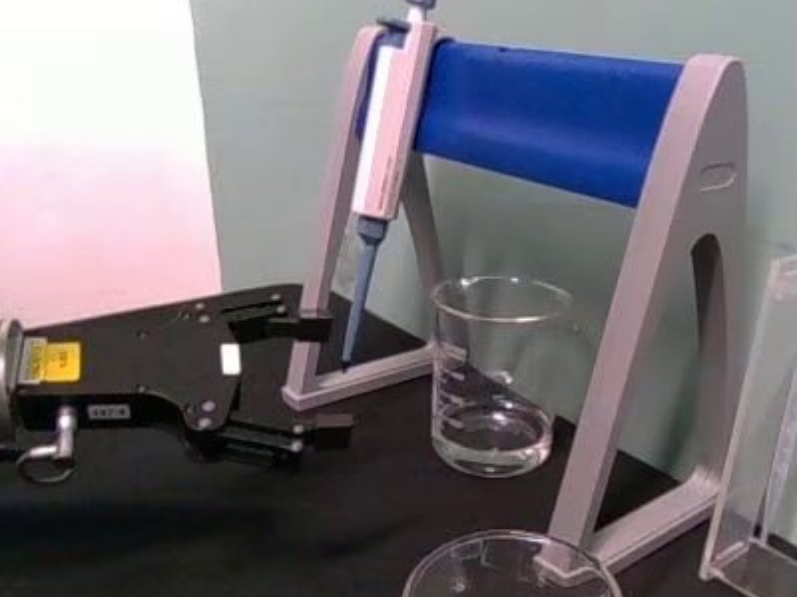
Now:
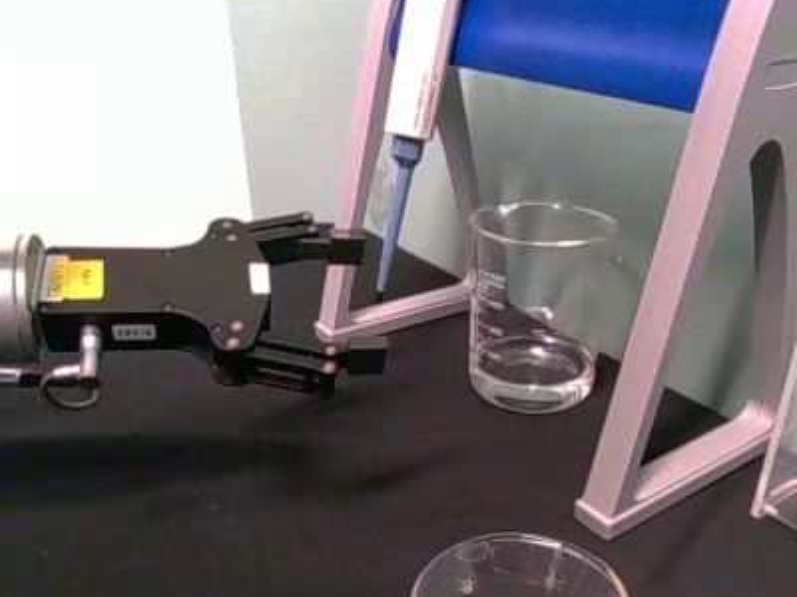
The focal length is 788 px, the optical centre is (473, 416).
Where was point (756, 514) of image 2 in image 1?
[703, 577]
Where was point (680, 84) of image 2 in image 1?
[624, 181]
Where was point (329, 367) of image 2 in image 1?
[297, 445]
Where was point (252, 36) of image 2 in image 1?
[223, 103]
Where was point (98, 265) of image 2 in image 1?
[75, 348]
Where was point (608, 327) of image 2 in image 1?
[565, 394]
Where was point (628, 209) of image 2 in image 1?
[583, 282]
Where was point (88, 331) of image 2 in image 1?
[65, 412]
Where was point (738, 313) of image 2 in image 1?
[686, 382]
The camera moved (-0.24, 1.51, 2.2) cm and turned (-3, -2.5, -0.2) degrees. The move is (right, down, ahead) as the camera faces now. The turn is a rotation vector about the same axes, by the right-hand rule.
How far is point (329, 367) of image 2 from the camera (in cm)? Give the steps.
Same point in image 1: (297, 445)
Lens distortion: small
With the camera's turn undone = (297, 445) rotated by (3, 2.5, 0.2) degrees = (333, 403)
Disparity in y = 403 - 367 = 36 px
Pixels from centre = 403 - 416 = -13 px
Depth = (focal length * move down - pixels from centre * move ahead) / disparity = (788 * 1.51 - (-13) * 2.2) / 36 = (1189.88 - (-28.6)) / 36 = 1218.48 / 36 = 33.8 cm
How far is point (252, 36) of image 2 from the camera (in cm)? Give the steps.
Same point in image 1: (223, 103)
Lens distortion: small
With the camera's turn undone = (223, 103) rotated by (3, 2.5, 0.2) degrees = (256, 58)
Disparity in y = 58 - 36 = 22 px
Pixels from centre = 58 - 416 = -358 px
Depth = (focal length * move down - pixels from centre * move ahead) / disparity = (788 * 1.51 - (-358) * 2.2) / 22 = (1189.88 - (-787.6)) / 22 = 1977.48 / 22 = 89.9 cm
